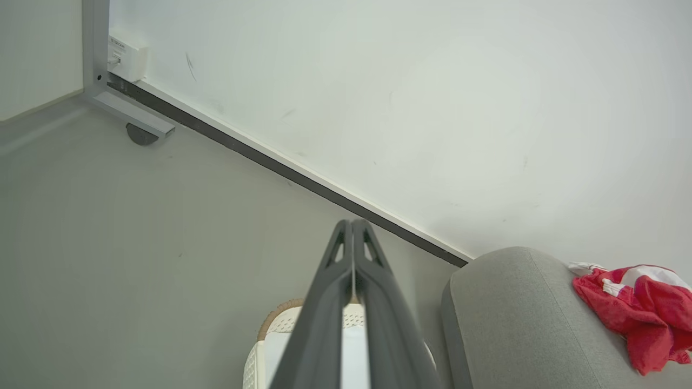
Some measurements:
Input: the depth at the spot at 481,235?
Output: 914 mm
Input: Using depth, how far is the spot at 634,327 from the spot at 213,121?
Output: 1042 mm
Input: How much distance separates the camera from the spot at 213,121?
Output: 720 mm
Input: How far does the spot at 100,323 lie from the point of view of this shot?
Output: 378 mm
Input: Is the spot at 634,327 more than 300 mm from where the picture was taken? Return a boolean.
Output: true
